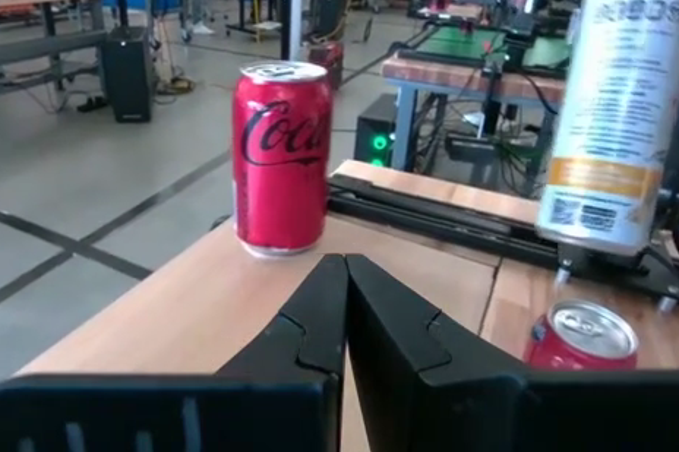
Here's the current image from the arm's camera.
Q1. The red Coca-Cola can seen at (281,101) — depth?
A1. 11.2 in

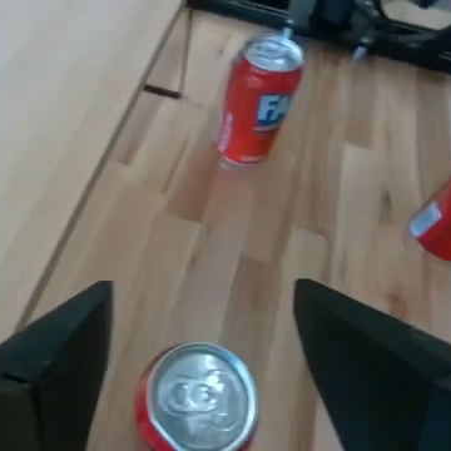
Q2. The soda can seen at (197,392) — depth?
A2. 7.8 in

